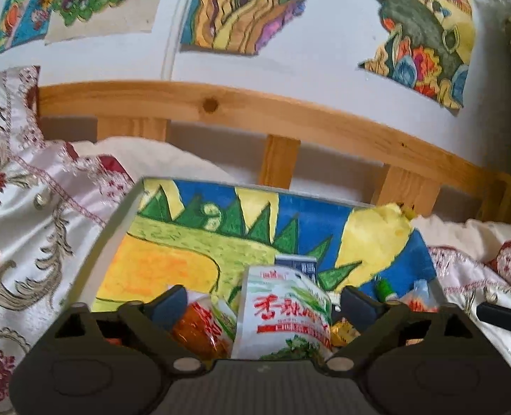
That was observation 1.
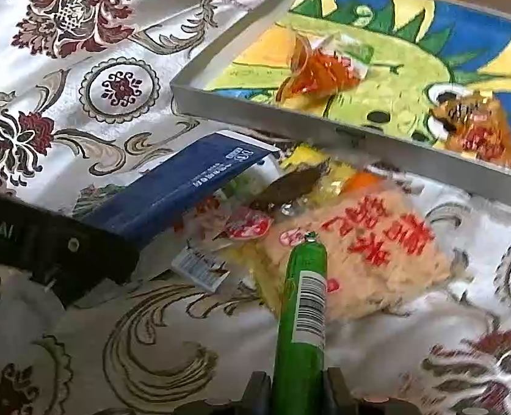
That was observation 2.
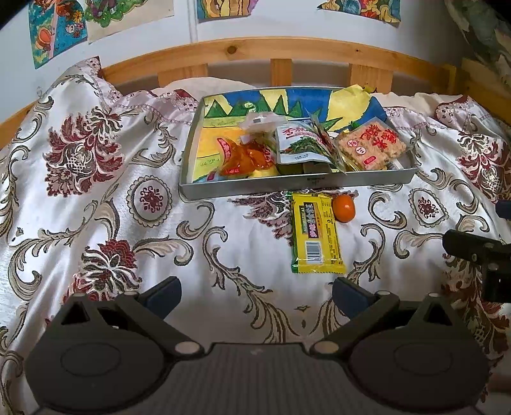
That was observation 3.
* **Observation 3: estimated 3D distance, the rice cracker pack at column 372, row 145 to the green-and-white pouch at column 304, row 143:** 4.5 inches
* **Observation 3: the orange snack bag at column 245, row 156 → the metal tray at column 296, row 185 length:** 3.3 inches
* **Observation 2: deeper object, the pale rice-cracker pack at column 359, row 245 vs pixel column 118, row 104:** Pixel column 118, row 104
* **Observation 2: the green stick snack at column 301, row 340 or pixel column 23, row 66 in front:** The green stick snack at column 301, row 340
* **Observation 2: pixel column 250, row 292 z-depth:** 9.4 inches
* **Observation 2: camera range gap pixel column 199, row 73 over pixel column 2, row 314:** 8.8 inches
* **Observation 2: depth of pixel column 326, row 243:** 9.9 inches
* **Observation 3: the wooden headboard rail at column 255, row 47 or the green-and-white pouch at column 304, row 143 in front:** The green-and-white pouch
